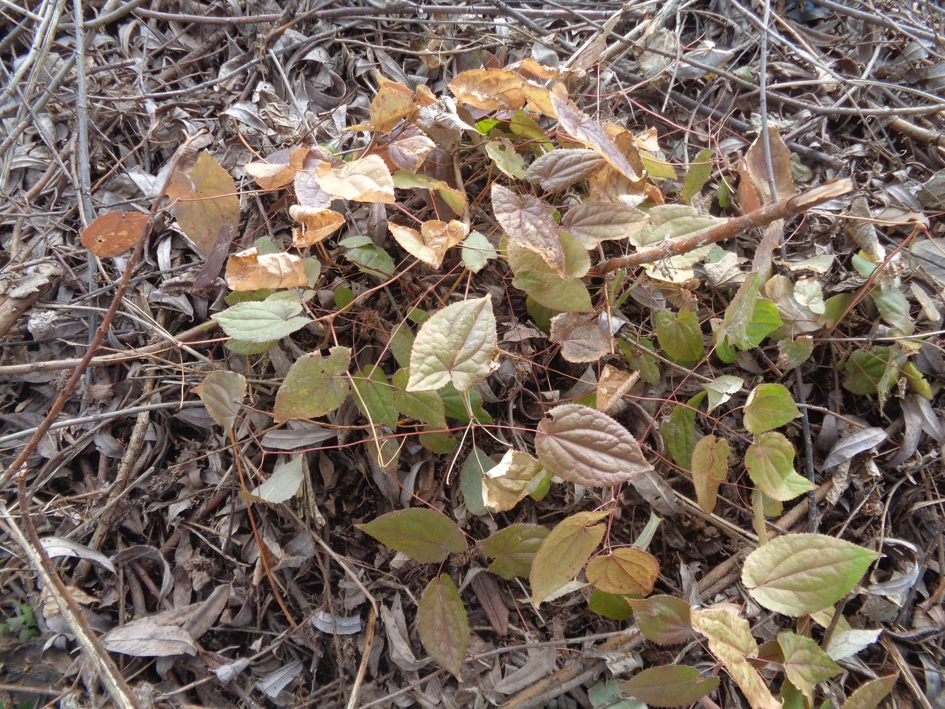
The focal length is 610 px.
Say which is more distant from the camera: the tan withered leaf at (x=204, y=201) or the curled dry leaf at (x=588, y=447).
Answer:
The tan withered leaf
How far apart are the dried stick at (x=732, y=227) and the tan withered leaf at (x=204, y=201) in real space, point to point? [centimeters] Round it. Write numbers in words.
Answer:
Thirty-one centimetres
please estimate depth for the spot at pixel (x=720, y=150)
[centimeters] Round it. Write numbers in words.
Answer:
Forty-six centimetres
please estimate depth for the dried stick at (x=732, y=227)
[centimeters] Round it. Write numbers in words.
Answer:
Thirty-one centimetres
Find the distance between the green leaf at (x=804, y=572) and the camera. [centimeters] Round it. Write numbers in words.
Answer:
Thirty-two centimetres
